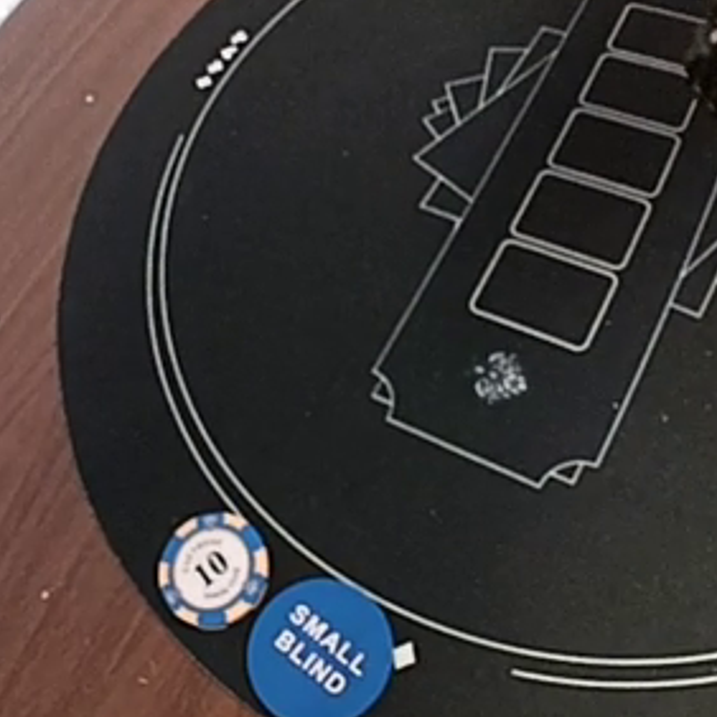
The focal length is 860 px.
Q: how wide would u say the blue disc at (321, 639) is
A: Approx. 4.8 cm
Q: Give me the range from the camera to the blue disc at (321, 639).
A: Approx. 26.7 cm
Q: Guess how far the chip at (214, 558) is from the lens.
A: Approx. 28.8 cm
